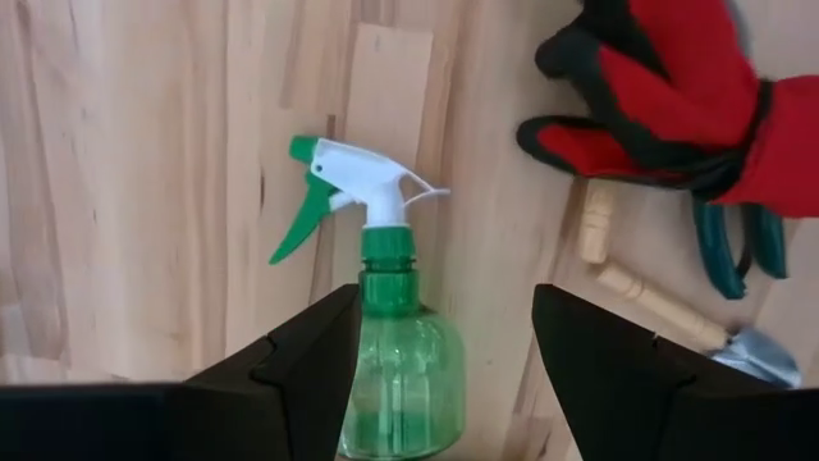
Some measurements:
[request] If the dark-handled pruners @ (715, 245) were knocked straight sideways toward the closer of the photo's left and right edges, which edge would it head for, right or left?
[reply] Right.
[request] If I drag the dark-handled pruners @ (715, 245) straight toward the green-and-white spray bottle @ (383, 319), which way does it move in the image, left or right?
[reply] Left.
